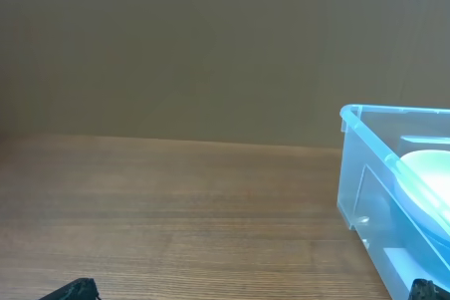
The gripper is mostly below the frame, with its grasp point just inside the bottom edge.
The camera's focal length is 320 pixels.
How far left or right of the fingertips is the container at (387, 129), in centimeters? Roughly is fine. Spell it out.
right: eighteen centimetres
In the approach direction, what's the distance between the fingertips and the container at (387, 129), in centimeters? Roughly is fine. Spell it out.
thirty-four centimetres
